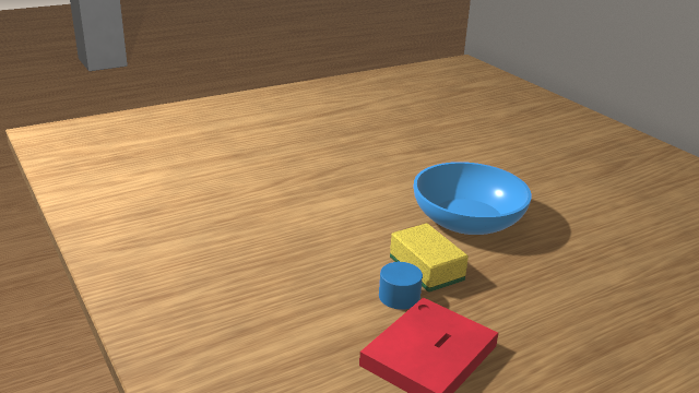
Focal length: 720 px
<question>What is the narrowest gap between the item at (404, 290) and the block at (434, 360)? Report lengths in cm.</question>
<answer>1.0</answer>
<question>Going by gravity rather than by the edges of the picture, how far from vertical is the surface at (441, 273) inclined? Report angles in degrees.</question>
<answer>0</answer>
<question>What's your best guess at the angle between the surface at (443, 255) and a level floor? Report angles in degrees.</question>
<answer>1</answer>
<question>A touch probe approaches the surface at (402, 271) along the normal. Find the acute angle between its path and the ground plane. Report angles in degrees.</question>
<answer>90</answer>
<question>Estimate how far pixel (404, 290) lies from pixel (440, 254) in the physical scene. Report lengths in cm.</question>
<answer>8.0</answer>
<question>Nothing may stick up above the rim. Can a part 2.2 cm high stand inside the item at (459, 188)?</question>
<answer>yes</answer>
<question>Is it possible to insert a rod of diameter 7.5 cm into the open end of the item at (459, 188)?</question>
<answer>yes</answer>
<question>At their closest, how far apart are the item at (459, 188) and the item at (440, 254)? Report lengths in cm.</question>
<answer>2.4</answer>
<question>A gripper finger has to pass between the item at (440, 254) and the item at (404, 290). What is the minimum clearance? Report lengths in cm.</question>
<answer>1.1</answer>
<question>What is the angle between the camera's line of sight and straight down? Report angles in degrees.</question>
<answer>61</answer>
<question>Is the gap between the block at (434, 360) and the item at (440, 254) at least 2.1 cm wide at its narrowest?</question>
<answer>yes</answer>
